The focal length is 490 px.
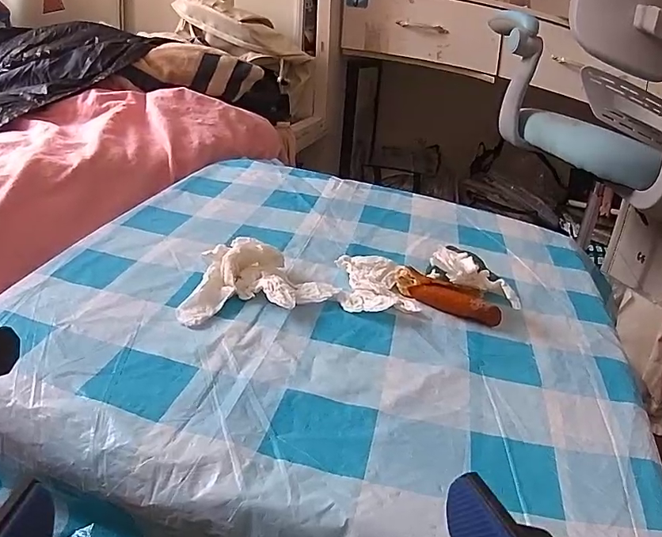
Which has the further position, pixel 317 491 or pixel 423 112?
pixel 423 112

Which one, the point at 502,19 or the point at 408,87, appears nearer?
the point at 502,19

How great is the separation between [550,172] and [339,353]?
155.6 centimetres

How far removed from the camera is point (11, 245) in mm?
374

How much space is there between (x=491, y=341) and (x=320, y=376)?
0.464 ft

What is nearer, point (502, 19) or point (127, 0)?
point (502, 19)

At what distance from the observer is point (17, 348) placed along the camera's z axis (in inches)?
6.05

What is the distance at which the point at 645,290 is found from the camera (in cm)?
98.0

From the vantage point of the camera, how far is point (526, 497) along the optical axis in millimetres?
217

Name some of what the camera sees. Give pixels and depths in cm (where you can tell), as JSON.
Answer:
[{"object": "blue-checked tablecloth", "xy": [329, 418], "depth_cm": 25.6}, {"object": "grey-blue chair", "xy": [633, 95]}, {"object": "white-and-green scrap", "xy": [468, 268], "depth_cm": 36.8}]

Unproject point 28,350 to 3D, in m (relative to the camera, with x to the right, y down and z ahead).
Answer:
(-0.193, 0.048, 0.265)

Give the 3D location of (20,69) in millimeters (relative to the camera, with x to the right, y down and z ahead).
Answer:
(-595, -437, 784)

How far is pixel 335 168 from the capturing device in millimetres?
1451

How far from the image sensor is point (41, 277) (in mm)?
348

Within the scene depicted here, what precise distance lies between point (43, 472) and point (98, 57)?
0.805 metres

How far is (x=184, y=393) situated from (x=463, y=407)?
165 mm

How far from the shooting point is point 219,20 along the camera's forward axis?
40.34 inches

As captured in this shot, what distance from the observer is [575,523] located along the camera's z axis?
0.201 metres
